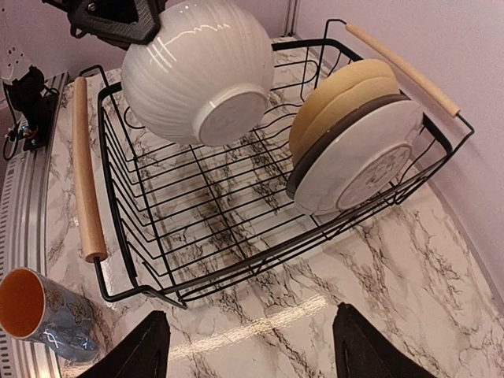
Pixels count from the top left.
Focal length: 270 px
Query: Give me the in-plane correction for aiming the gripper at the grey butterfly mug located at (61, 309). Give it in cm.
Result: Jog 20.9 cm left and 14.0 cm down.
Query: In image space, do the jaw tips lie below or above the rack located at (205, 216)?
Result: The jaw tips appear below the rack located at (205, 216) in the picture.
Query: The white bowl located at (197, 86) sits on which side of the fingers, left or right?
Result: That's left.
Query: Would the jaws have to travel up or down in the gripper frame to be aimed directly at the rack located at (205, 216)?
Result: You'd move down.
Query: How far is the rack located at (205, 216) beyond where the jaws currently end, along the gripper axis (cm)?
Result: Still 28.3 cm.
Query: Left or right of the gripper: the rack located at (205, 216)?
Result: Should be left.
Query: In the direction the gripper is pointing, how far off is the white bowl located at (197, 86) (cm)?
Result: About 9.8 cm.
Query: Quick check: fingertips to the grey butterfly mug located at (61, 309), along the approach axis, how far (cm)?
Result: 8.9 cm forward.
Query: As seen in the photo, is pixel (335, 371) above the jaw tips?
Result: No.
